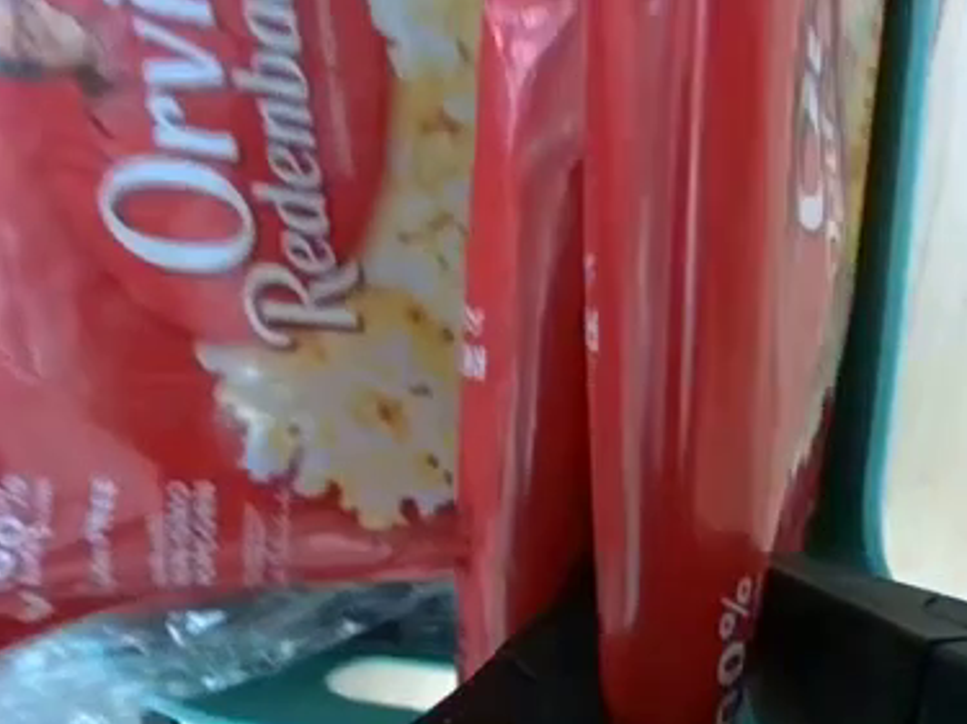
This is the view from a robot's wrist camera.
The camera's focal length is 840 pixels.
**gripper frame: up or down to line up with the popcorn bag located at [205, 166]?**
Up.

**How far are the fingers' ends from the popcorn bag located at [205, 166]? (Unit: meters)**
0.08m.

